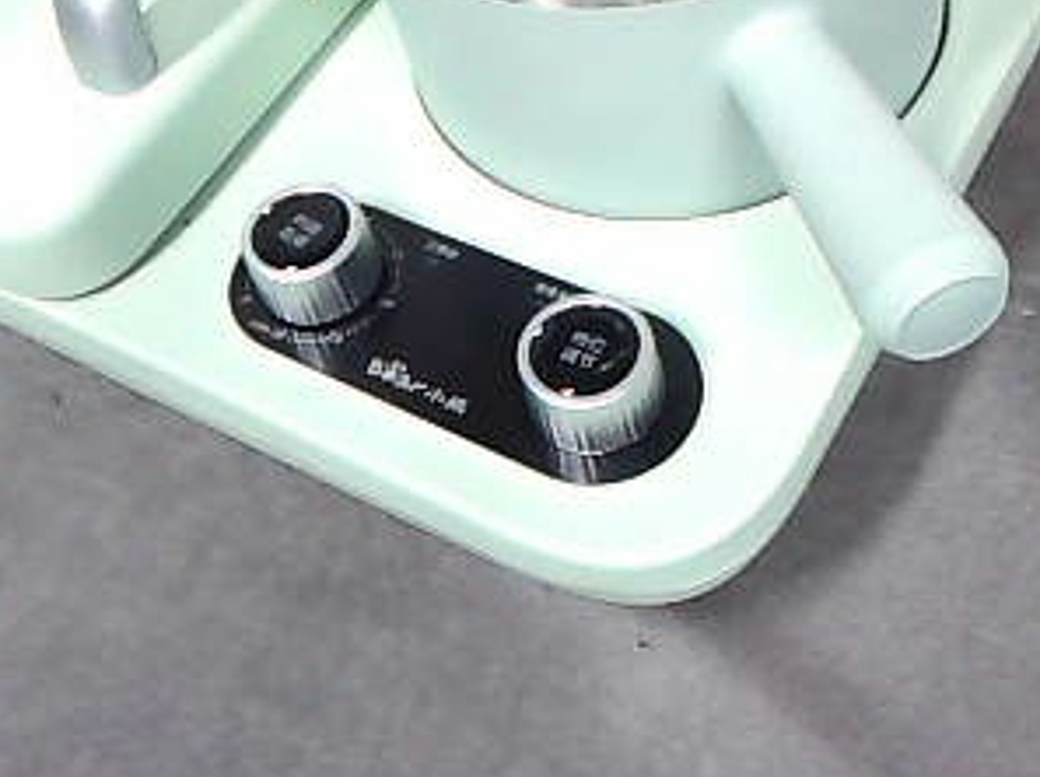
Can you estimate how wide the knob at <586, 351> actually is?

3.2 centimetres

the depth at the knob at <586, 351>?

37.0 centimetres

